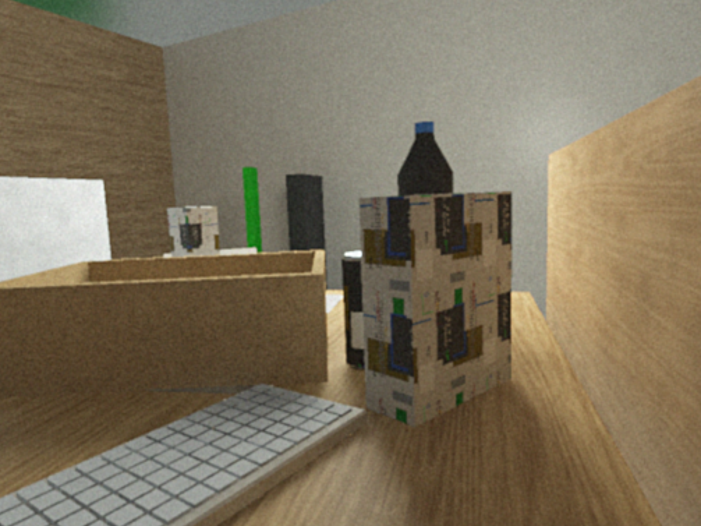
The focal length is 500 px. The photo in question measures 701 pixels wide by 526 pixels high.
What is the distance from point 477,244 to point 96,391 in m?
0.43

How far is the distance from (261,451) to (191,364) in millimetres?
206

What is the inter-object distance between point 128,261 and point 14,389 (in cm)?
27.3

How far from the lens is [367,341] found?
463 millimetres

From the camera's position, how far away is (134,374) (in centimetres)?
53.5

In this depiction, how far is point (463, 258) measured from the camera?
464mm

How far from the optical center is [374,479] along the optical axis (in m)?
0.35

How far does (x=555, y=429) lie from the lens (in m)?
0.42

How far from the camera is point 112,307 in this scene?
0.53 metres

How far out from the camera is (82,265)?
74.5 cm

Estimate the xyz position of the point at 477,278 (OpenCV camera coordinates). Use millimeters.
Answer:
(121, 15, 482)

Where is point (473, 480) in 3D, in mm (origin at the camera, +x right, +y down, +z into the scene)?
(85, 151, 349)

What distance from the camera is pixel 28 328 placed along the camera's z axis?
52.3 centimetres

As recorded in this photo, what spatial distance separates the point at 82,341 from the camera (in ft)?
1.73

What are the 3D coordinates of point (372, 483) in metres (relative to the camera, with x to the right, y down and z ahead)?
(0.015, 0.154, 0.349)

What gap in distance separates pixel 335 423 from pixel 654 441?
0.838 feet
